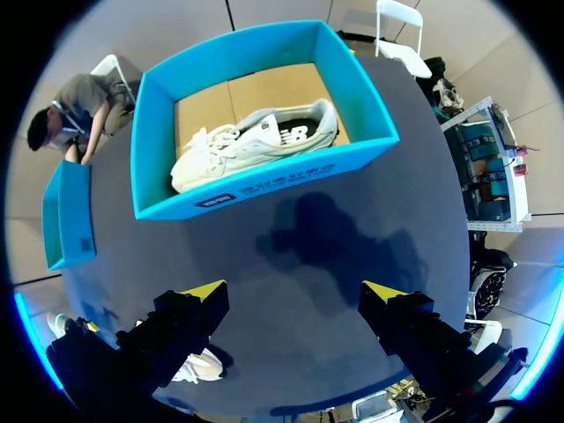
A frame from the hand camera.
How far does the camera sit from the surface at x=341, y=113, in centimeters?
32.4 cm.

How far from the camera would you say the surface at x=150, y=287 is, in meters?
0.317 m.

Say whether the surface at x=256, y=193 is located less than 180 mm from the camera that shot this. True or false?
False.

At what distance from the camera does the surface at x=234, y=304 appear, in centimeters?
32.6 cm.

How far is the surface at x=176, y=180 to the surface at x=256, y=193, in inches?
5.5 in.

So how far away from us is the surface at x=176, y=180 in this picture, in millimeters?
261 mm.

